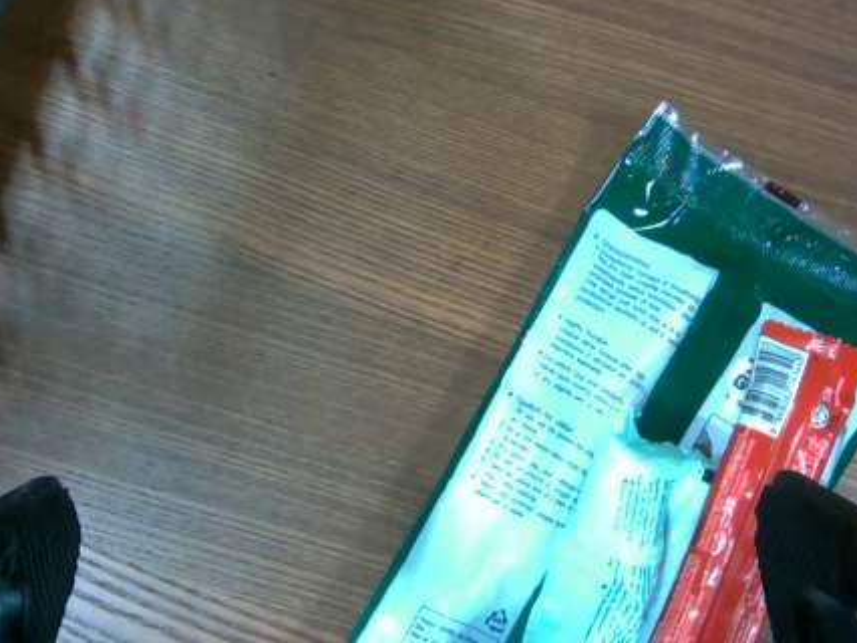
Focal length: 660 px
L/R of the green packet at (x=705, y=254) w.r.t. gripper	Right
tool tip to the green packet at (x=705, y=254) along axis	155 mm
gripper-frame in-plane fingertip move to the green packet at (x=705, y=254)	Right: 107 mm and down: 25 mm
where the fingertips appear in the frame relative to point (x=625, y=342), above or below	Below
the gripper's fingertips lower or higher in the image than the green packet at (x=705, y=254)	Lower
